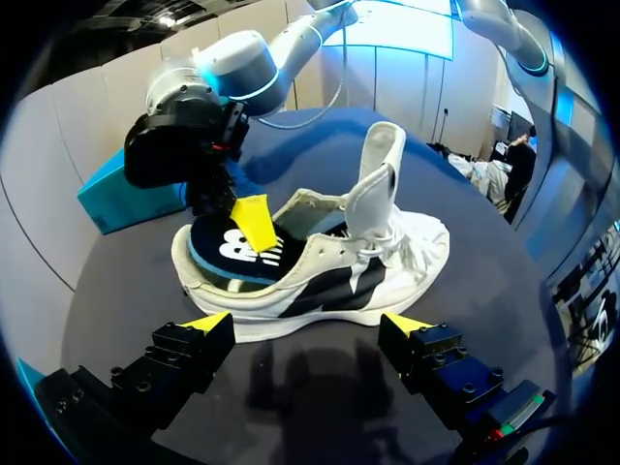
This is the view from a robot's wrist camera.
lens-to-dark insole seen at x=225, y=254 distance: 13 cm.
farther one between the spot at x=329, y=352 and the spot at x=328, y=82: The spot at x=328, y=82.
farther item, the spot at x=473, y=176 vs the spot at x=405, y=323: The spot at x=473, y=176.
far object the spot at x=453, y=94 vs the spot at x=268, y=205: The spot at x=453, y=94.
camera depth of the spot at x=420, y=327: 8 cm.
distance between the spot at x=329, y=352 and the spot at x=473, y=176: 229 cm.
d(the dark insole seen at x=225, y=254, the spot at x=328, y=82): 215 cm.
